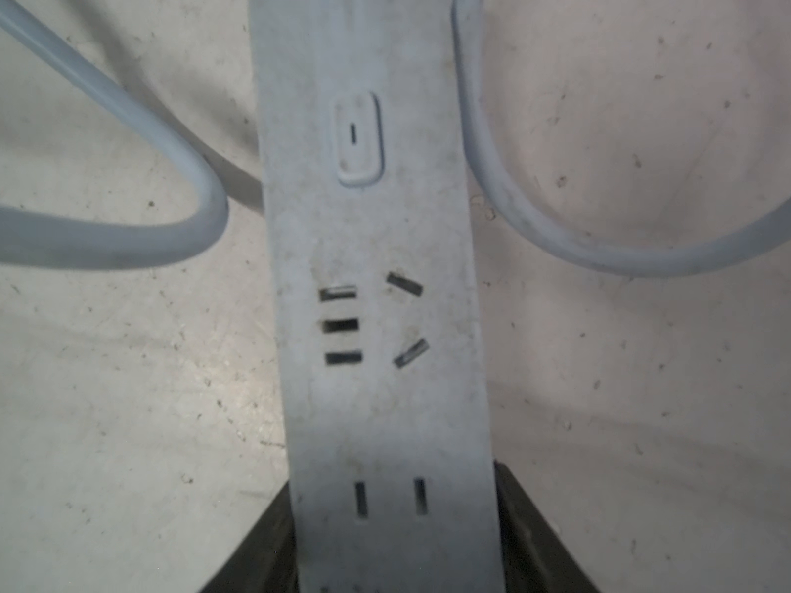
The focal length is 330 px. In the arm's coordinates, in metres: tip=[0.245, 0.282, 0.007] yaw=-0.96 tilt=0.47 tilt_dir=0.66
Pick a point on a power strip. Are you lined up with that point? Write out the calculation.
Power strip: pixel (377, 359)
Where the gripper would land: (404, 485)
Offset right in the image: about -0.006 m
Offset up in the image: about 0.037 m
Image right, in the arm's axes = (cos(yaw), sin(yaw)) = (cos(-0.96), sin(-0.96)) = (0.574, -0.819)
Image up, in the arm's axes = (-sin(yaw), cos(yaw)) = (0.819, 0.574)
Move = offset right * image right + offset up * image up = -0.006 * (0.574, -0.819) + 0.037 * (0.819, 0.574) = (0.027, 0.026) m
Target = tip + move = (0.245, 0.282) + (0.027, 0.026) = (0.272, 0.308) m
Length of the move = sqrt(0.027^2 + 0.026^2) = 0.037 m
Lined up (within 0.02 m)? 0.037 >= 0.02, so no
